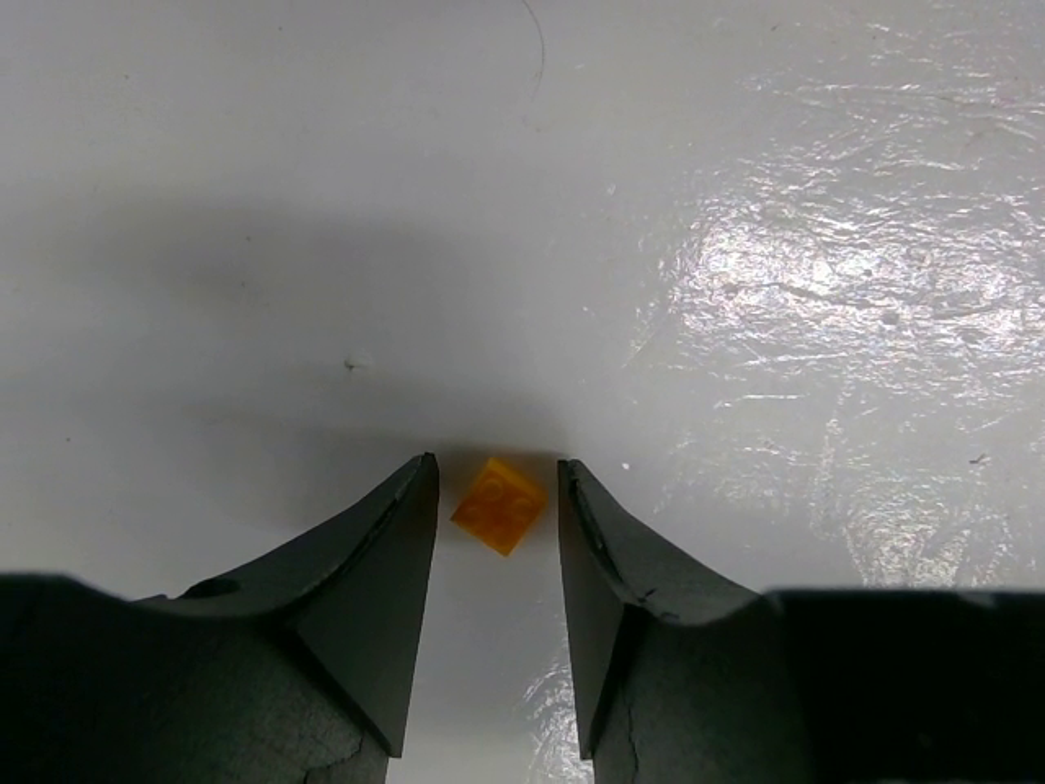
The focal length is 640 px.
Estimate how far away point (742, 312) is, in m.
0.142
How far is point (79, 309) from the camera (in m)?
0.149
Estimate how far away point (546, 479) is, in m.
0.148
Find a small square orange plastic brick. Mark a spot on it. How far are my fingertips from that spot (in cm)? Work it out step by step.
Where the fingertips would meet: at (494, 472), depth ≈ 14.9 cm
Small square orange plastic brick: at (502, 505), depth ≈ 14.3 cm
Ahead = object depth − fingertip depth = 14.3 − 14.9 = -0.6 cm
Right of the fingertips ≈ 0.2 cm
Down from the fingertips ≈ 0.7 cm
Total distance = √(ahead² + right² + down²) = √((-0.6)² + 0.2² + 0.7²) = 0.9 cm
